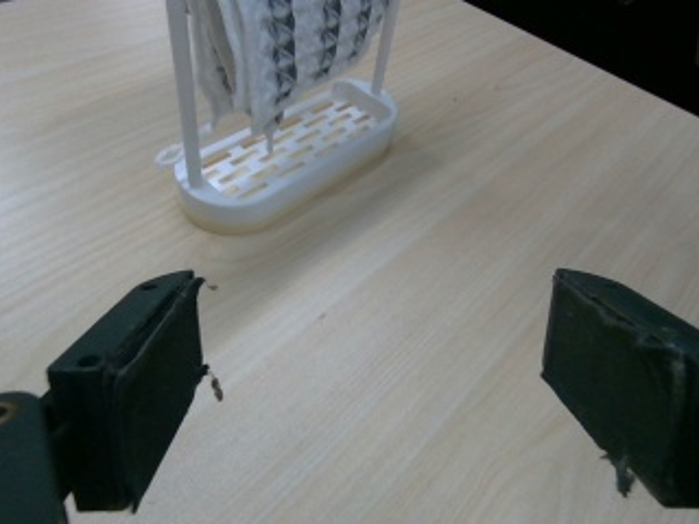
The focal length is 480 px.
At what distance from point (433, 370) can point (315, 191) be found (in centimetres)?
13.0

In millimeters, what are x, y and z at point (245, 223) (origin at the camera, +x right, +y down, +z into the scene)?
(-58, -21, 264)

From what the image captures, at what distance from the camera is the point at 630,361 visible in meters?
0.07

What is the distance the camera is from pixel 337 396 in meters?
0.22

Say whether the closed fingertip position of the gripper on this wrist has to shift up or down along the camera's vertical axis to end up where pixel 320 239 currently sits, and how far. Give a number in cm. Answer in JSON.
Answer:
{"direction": "up", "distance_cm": 2.1}

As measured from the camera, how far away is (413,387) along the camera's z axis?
0.23 metres

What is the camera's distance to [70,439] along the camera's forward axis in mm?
62

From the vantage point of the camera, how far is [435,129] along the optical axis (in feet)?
1.21

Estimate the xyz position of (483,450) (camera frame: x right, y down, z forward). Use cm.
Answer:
(6.0, 8.4, 21.2)

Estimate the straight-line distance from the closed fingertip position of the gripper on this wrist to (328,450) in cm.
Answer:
11.6

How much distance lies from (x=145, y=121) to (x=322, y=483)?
263 mm

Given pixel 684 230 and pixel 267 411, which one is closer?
pixel 267 411

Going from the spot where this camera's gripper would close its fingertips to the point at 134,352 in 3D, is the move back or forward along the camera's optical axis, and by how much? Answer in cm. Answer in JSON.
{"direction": "back", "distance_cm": 4.5}

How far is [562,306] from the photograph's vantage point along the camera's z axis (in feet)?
0.29

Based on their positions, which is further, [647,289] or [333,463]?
[647,289]

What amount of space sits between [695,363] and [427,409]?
167 mm

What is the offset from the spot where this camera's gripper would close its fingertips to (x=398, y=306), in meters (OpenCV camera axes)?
(0.020, 0.017, 0.144)

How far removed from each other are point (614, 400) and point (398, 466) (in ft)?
0.47

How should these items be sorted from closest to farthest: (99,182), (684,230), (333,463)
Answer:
(333,463), (99,182), (684,230)

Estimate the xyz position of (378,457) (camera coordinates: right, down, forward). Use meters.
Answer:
(0.012, 0.084, 0.203)

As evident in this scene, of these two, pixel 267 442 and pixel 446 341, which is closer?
pixel 267 442

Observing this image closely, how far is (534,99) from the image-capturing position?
417 mm

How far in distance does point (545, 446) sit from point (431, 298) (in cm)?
9.1

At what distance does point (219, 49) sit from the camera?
206mm

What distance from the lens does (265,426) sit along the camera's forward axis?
20.5 centimetres

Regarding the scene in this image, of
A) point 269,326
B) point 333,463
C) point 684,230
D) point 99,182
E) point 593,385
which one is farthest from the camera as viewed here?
point 684,230

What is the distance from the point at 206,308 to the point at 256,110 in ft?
0.34
